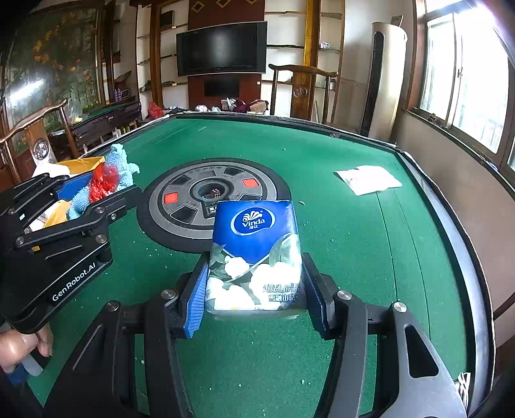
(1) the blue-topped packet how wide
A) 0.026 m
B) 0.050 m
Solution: B
